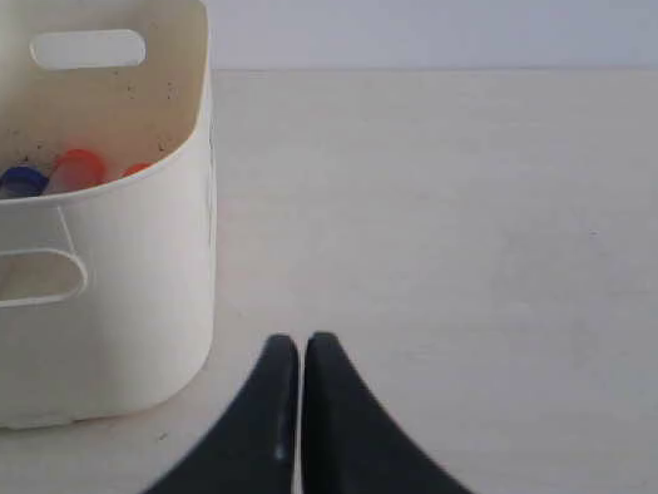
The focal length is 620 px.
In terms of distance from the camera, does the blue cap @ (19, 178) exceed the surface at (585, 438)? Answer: Yes
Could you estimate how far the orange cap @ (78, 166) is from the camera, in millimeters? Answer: 457 millimeters
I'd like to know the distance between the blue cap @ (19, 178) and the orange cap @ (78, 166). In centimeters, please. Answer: 4.1 centimeters
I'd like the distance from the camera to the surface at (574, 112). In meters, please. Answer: 0.565 meters
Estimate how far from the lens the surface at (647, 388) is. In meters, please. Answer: 0.328 meters
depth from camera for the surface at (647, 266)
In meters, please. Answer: 0.401 meters
